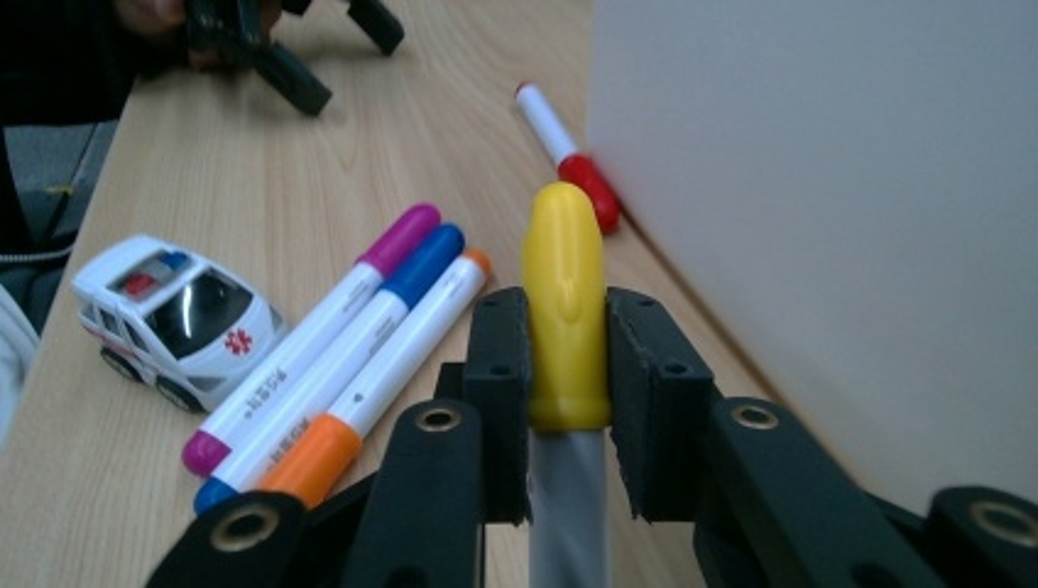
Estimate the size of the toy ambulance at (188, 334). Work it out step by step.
True size ≈ 6.3 cm
Edges: (106, 252), (238, 384)
Apparent size = √((238 − 106)² + (384 − 252)²) = 187 px
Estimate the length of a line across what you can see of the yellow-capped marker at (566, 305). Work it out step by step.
True size ≈ 1.3 cm
Edges: (528, 308), (602, 304)
Apparent size = √((602 − 528)² + (308 − 304)²) = 74 px
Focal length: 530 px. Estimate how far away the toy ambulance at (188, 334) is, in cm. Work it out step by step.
Distance from the camera = focal length × true size ÷ apparent size = 530 × 6.3 ÷ 187 = 17.9 cm
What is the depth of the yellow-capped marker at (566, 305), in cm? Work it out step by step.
Distance from the camera = focal length × true size ÷ apparent size = 530 × 1.3 ÷ 74 = 9.3 cm
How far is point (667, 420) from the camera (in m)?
0.071
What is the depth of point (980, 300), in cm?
10.5
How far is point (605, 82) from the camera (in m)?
0.221
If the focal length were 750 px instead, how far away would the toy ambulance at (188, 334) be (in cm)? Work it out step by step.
Distance from the camera = focal length × true size ÷ apparent size = 750 × 6.3 ÷ 187 = 25.3 cm
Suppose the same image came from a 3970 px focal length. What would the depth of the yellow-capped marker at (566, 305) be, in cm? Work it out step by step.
Distance from the camera = focal length × true size ÷ apparent size = 3970 × 1.3 ÷ 74 = 69.7 cm
